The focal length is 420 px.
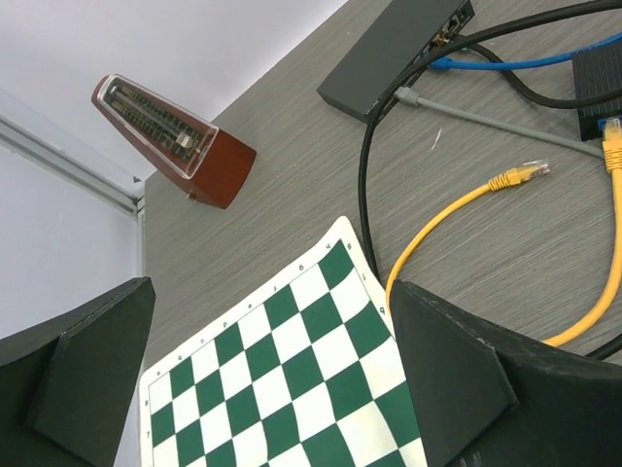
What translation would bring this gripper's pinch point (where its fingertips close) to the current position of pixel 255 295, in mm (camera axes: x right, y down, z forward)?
(-47, 49, 307)

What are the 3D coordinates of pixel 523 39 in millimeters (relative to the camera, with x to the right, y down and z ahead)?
(197, -181, 404)

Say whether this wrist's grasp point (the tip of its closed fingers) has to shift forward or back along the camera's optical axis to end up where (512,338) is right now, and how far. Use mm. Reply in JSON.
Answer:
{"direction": "back", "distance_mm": 54}

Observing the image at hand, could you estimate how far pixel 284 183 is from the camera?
51.2 centimetres

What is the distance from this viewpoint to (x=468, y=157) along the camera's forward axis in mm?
382

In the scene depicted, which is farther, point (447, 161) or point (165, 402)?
point (165, 402)

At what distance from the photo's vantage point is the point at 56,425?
0.080 m

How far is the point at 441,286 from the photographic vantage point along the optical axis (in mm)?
343

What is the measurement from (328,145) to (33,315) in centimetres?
42.2

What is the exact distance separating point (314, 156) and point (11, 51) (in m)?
0.455

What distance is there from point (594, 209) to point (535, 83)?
0.135 metres

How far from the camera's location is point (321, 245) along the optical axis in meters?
0.431

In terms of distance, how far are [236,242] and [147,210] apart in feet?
0.844

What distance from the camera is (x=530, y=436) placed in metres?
0.070

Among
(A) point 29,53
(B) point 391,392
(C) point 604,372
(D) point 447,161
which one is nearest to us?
(C) point 604,372

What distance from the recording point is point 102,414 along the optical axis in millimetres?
101

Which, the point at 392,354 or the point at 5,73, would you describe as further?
the point at 5,73

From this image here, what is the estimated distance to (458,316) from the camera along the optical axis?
0.346ft

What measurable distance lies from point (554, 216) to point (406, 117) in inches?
7.24

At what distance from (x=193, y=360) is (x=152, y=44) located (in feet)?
1.492

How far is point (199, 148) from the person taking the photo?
52.5 cm

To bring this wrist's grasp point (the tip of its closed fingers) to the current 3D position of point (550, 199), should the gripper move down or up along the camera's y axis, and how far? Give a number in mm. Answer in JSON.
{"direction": "up", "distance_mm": 44}

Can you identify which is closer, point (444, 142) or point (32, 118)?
point (444, 142)

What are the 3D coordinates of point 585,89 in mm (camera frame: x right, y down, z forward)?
(199, -105, 320)

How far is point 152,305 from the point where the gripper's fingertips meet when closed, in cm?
4.2

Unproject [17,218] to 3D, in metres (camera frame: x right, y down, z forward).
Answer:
(-0.407, -0.021, 0.549)

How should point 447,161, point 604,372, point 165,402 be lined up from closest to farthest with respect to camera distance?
point 604,372, point 447,161, point 165,402
